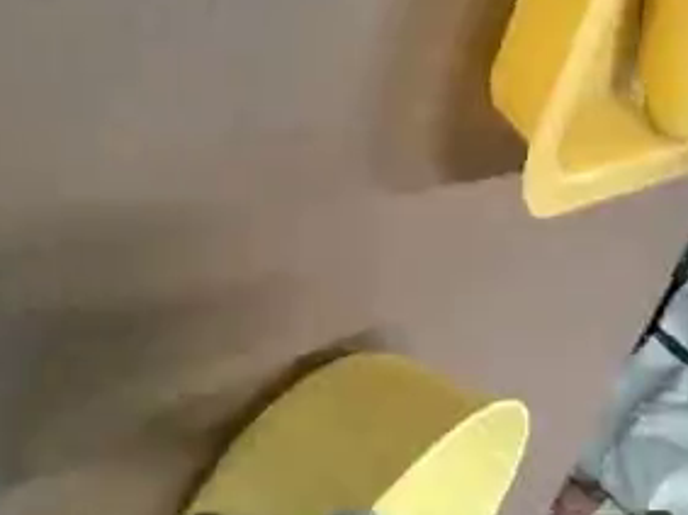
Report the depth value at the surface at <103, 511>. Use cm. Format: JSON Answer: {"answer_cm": 22.5}
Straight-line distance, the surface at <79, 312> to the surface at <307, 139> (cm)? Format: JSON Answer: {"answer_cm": 6.1}
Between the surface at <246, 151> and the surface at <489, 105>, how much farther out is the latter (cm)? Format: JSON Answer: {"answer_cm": 7.5}
